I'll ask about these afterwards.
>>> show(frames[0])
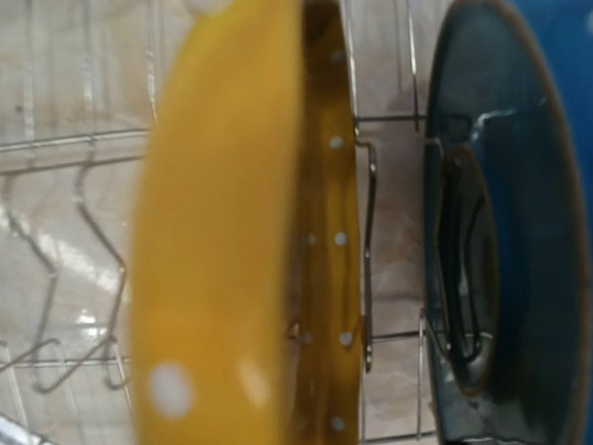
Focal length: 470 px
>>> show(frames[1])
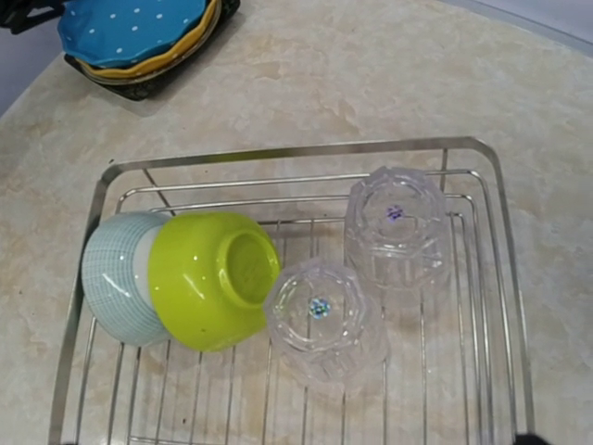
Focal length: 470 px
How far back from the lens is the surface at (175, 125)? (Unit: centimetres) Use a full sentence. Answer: The camera sees the surface at (175, 125) at a depth of 52.6 cm.
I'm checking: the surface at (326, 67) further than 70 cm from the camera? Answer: No
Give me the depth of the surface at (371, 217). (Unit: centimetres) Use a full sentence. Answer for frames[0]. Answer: The image puts the surface at (371, 217) at a depth of 24.7 cm.
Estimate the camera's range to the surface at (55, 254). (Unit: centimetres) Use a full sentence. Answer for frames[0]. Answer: The distance from the camera to the surface at (55, 254) is 23.5 cm.
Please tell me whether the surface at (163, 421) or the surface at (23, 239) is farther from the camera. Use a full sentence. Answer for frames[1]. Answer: Between the surface at (163, 421) and the surface at (23, 239), the more distant from the lens is the surface at (23, 239).
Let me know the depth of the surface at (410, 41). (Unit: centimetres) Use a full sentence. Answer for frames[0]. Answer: The camera is separated from the surface at (410, 41) by 23.5 cm.
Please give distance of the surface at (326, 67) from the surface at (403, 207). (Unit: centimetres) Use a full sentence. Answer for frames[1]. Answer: The segment joining the surface at (326, 67) and the surface at (403, 207) has a length of 27.2 cm.
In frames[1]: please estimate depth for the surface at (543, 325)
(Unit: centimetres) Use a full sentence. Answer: The distance between the lens and the surface at (543, 325) is 35.7 cm.
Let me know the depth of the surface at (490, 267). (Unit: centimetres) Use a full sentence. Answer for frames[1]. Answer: The camera sees the surface at (490, 267) at a depth of 38.7 cm.
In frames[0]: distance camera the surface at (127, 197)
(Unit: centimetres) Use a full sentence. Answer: The depth of the surface at (127, 197) is 23.4 cm.
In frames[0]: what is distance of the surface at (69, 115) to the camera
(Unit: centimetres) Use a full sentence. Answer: The image puts the surface at (69, 115) at a depth of 22.5 cm.
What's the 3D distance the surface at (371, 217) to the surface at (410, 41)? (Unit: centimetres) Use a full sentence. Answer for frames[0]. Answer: The distance separating the surface at (371, 217) and the surface at (410, 41) is roughly 9.5 cm.
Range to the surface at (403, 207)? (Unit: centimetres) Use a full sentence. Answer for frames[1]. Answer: The camera sees the surface at (403, 207) at a depth of 30.3 cm.
